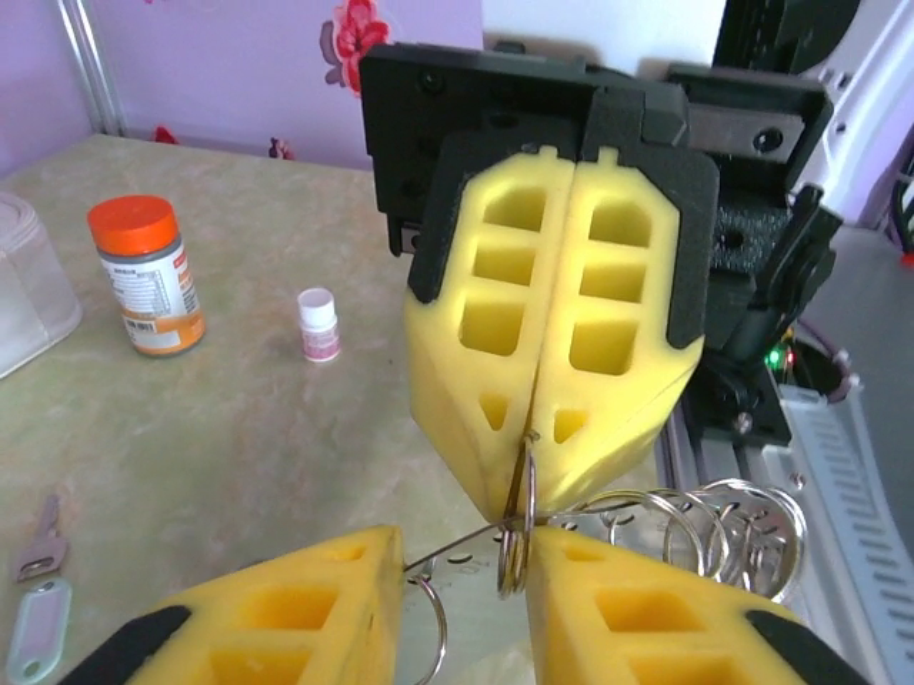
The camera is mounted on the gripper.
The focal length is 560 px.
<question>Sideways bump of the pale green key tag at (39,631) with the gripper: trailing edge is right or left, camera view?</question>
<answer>right</answer>
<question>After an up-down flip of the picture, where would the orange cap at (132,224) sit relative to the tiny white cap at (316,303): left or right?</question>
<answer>left</answer>
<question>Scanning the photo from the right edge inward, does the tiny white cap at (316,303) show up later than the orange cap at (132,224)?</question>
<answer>no</answer>
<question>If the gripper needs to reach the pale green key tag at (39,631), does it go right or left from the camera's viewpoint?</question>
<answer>left</answer>
